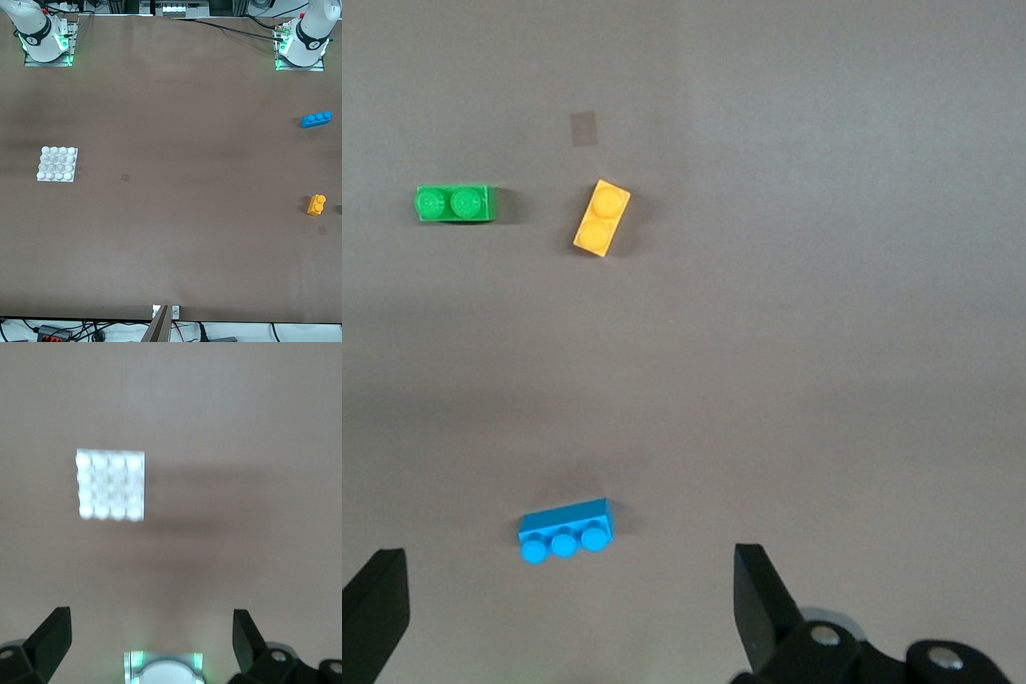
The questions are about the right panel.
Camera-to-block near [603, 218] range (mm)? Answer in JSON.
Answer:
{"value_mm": 493}
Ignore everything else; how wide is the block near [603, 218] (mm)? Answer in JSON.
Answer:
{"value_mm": 33}
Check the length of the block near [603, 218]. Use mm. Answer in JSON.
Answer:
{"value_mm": 62}
